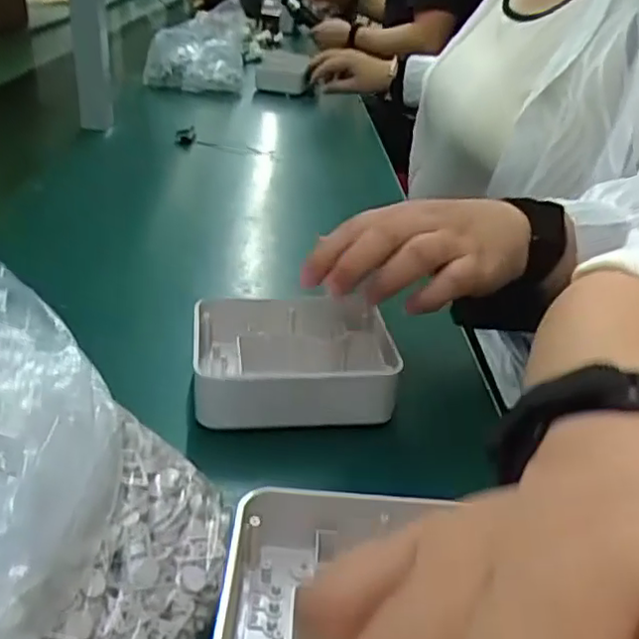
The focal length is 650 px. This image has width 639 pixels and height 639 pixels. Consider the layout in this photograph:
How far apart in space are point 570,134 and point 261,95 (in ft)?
2.34

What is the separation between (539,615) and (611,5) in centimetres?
64.6

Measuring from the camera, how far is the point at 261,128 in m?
1.19

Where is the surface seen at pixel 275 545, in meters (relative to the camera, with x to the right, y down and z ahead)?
(-0.022, 0.110, 0.317)

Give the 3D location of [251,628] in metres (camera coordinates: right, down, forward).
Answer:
(-0.029, 0.133, 0.279)

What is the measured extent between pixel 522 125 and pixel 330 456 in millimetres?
416

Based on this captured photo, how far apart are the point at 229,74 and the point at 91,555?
1065 millimetres

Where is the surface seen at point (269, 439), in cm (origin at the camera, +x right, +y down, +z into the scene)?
(-3.1, 7.4, 40.0)

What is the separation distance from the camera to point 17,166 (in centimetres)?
179.7

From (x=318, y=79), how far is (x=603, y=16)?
642 millimetres

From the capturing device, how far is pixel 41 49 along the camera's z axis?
1.60 metres

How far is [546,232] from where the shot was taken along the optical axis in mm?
434

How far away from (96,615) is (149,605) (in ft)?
0.08

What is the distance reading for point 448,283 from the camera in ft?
1.24

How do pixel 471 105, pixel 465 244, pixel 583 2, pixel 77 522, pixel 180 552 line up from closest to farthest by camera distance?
pixel 77 522 → pixel 180 552 → pixel 465 244 → pixel 583 2 → pixel 471 105

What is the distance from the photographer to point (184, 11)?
7.673ft

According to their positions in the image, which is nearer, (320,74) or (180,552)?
(180,552)

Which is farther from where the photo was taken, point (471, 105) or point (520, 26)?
point (471, 105)

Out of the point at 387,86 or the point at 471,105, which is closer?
the point at 471,105

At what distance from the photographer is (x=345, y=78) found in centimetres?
111.6

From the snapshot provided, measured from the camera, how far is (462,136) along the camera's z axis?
0.84 meters

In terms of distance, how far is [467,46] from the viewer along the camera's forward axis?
0.79m

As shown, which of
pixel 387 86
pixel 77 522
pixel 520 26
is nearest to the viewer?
pixel 77 522
